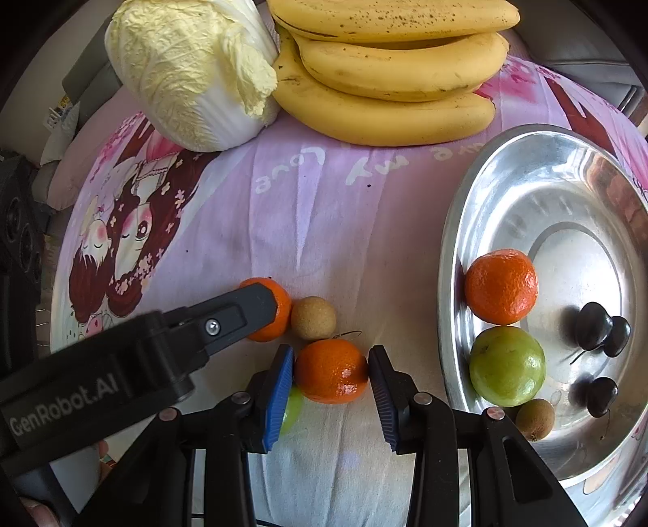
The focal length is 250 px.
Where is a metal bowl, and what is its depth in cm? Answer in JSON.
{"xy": [527, 174], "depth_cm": 11.4}
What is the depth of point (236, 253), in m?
0.165
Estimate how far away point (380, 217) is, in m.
0.145
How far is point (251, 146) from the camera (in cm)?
18.2
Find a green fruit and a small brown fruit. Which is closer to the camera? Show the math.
Green fruit: at (507, 359), depth ≈ 8.7 cm
Small brown fruit: at (314, 315), depth ≈ 13.0 cm
Compare the depths: 8.7 < 13.0
Closer: green fruit
